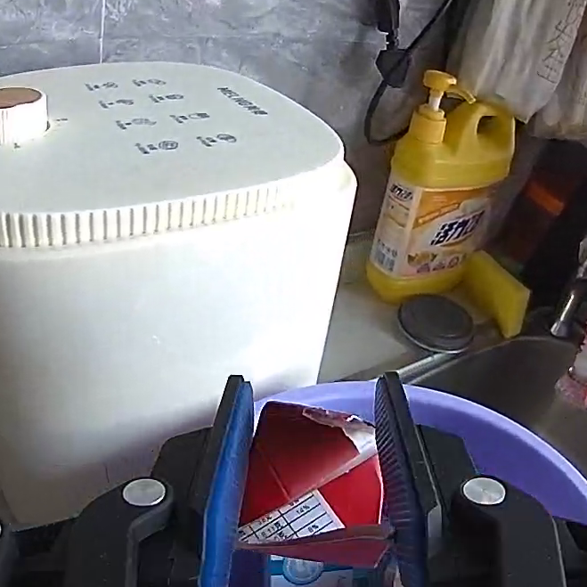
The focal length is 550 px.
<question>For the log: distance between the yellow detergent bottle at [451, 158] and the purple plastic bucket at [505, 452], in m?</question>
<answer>around 0.319 m</answer>
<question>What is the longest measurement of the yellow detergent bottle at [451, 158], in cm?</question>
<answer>around 22.0 cm</answer>
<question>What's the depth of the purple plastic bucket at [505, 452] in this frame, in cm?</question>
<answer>around 23.0 cm</answer>
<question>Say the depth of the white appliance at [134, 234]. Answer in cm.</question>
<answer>around 17.4 cm</answer>
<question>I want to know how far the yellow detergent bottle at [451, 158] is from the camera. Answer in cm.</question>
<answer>around 49.1 cm</answer>
